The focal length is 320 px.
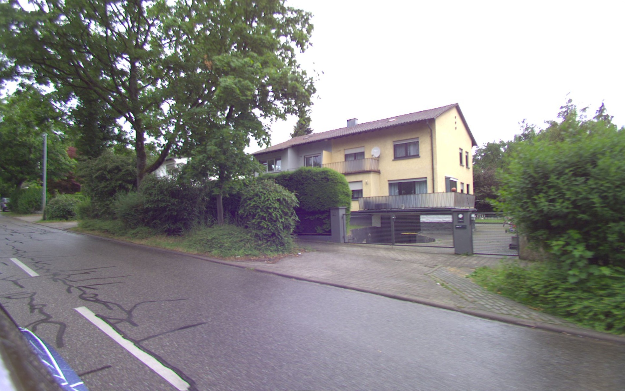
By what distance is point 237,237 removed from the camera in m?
10.1

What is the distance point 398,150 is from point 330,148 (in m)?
5.95

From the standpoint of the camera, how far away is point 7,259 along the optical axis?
834 cm

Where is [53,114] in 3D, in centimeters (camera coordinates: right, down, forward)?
(-1622, -496, 2073)

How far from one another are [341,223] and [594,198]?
793 centimetres

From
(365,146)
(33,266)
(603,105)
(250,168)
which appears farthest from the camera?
(603,105)

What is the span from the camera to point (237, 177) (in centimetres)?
1151

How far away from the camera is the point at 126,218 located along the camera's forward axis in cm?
1428

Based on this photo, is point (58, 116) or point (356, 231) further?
point (58, 116)

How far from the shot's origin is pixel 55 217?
78.5ft

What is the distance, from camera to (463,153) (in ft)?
91.6

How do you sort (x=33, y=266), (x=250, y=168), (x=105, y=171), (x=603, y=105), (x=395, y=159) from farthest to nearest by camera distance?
(x=603, y=105) → (x=395, y=159) → (x=105, y=171) → (x=250, y=168) → (x=33, y=266)

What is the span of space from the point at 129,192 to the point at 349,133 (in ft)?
52.0

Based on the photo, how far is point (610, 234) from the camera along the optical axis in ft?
15.3

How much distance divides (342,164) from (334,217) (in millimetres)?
13789

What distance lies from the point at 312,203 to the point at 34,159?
32639mm

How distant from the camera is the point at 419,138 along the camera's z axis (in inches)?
910

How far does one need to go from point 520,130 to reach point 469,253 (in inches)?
2252

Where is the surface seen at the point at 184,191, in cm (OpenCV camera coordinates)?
(-524, -11, 1377)

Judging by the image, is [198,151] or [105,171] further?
[105,171]

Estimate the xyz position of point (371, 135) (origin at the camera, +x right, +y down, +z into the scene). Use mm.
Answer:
(4997, -4529, 25503)

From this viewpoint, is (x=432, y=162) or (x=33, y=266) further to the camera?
(x=432, y=162)

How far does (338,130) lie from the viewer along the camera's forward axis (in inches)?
1283
